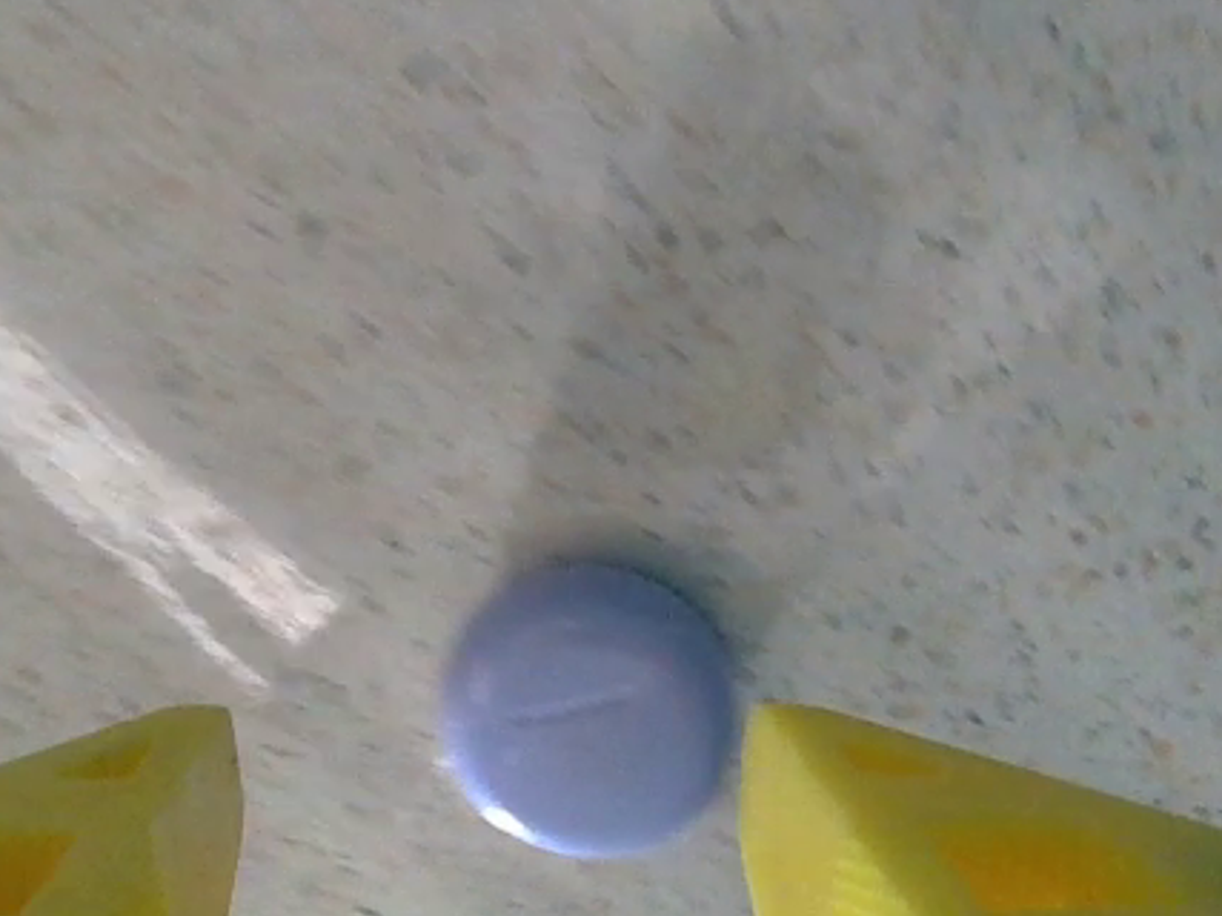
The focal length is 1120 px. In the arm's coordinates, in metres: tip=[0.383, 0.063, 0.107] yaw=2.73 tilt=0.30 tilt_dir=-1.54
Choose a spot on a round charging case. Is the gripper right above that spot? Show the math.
Round charging case: pixel (588, 708)
Going straight down, the gripper lands at: (561, 436)
Error right in the image ≈ 0.006 m
Error up in the image ≈ -0.039 m
Image right, in the arm's axes = (cos(yaw), sin(yaw)) = (cos(2.73), sin(2.73)) = (-0.916, 0.400)
Image up, in the arm's axes = (-sin(yaw), cos(yaw)) = (-0.400, -0.916)
Move = error right × image right + error up × image up = 0.006 × (-0.916, 0.400) + (-0.039) × (-0.400, -0.916) = (0.010, 0.038) m
Goal = tip + move = (0.383, 0.063) + (0.010, 0.038) = (0.393, 0.101) m
Distance to move = √(0.010² + 0.038²) = 0.039 m
Lined up (within 0.02 m)? 0.039 ≥ 0.02, so no
